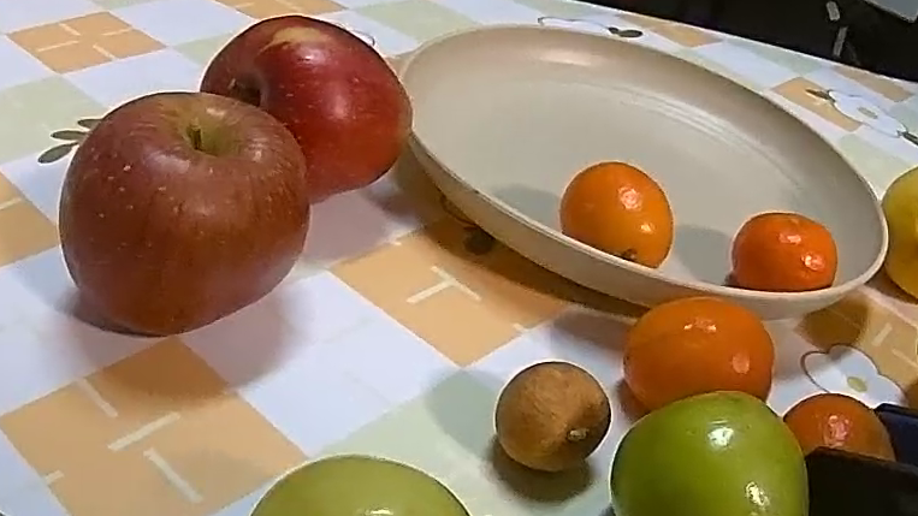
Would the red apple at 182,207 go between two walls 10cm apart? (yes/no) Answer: Yes.
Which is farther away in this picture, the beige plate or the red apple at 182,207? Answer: beige plate
